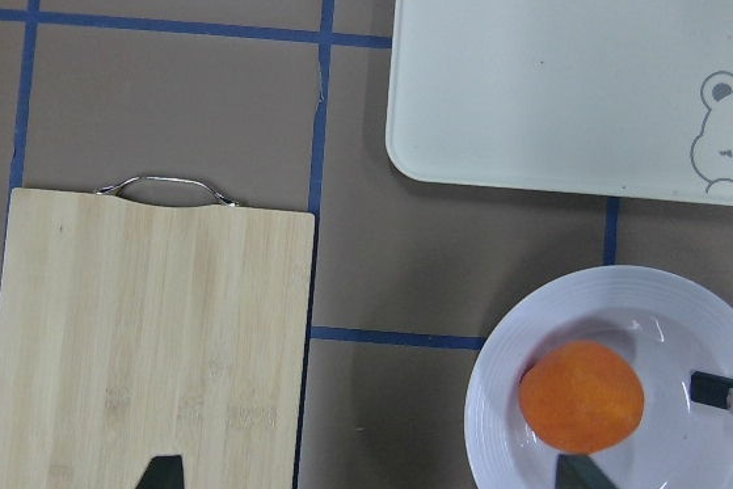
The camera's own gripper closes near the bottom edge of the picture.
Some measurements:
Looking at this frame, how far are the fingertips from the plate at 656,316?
I'd put it at 38.8cm.
